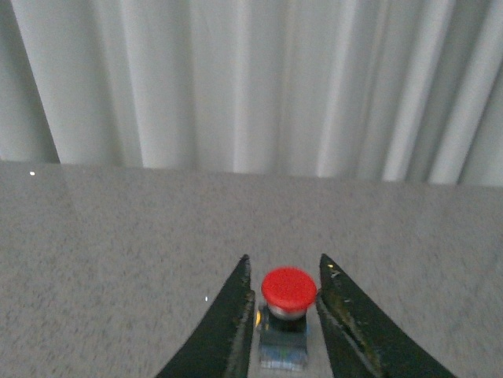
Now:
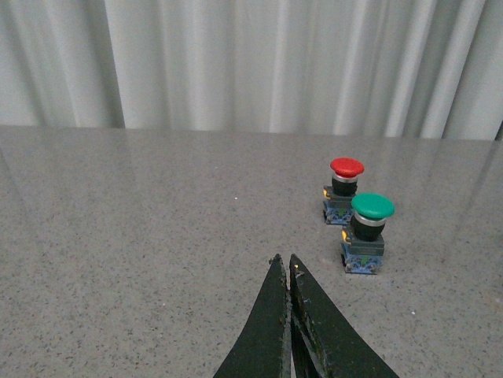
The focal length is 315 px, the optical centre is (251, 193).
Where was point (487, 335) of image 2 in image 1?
out of view
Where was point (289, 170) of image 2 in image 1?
[238, 241]
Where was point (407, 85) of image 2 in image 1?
[411, 118]
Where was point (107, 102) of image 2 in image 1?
[40, 130]
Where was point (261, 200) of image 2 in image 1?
[175, 304]
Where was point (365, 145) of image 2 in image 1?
[353, 196]
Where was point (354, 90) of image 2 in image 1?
[342, 123]
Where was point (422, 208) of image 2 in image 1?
[419, 329]
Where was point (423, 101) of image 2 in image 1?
[433, 136]
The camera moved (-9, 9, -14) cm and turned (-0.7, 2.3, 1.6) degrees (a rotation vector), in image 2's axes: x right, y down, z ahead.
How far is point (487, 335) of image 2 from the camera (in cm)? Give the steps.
Same point in image 1: out of view, so can't triangulate
Depth ≈ 24.6 cm
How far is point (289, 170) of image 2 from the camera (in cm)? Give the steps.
Same point in image 1: (238, 241)
Lens distortion: small
With the camera's turn undone = (238, 241) rotated by (0.7, -2.3, -1.6) degrees = (227, 238)
Disparity in y = 238 - 170 = 68 px
Pixels from centre = 238 - 193 = 45 px
Depth = (focal length · move down - pixels from centre · move ahead) / disparity = (315 · 9 - 45 · (-14)) / 68 = (2835 - (-630)) / 68 = 3465 / 68 = 51.0 cm
